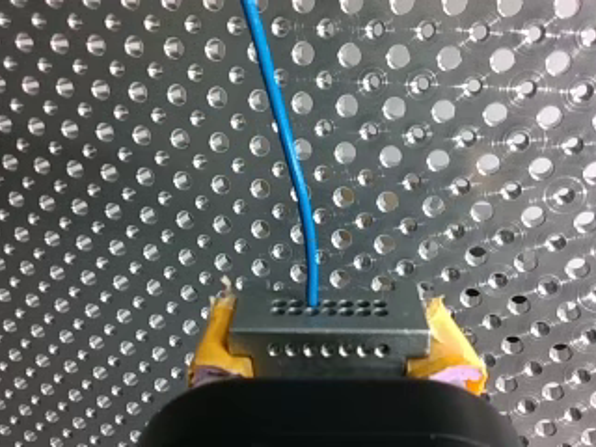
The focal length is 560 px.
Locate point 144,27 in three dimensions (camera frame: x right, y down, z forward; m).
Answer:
(-0.068, -0.087, 0.257)

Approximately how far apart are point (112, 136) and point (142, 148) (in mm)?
18

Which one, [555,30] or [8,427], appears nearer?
[555,30]

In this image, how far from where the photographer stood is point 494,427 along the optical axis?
0.079 meters

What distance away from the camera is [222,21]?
245mm

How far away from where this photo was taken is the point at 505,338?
24.8cm

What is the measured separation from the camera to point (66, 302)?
327 mm

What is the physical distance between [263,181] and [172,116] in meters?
0.052

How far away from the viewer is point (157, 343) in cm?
31.1

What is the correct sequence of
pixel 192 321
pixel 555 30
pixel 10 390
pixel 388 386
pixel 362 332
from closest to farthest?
pixel 388 386, pixel 362 332, pixel 555 30, pixel 192 321, pixel 10 390

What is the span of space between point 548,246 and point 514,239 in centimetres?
1.4

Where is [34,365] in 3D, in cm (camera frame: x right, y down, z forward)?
(-15.9, 8.6, 34.6)

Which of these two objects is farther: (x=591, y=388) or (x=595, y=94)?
(x=591, y=388)

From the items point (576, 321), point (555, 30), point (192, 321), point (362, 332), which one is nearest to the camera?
point (362, 332)

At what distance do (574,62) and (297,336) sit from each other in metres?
0.162

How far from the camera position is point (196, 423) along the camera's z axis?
7.8 centimetres

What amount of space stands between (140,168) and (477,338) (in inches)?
7.08

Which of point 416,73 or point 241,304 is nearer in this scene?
point 241,304

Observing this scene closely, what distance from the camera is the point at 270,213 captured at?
26.5 centimetres

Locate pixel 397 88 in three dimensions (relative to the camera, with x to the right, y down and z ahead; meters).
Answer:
(0.041, -0.055, 0.230)

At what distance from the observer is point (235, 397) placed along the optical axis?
0.270 ft

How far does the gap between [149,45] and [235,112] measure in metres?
0.049

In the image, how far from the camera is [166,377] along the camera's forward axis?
317 mm
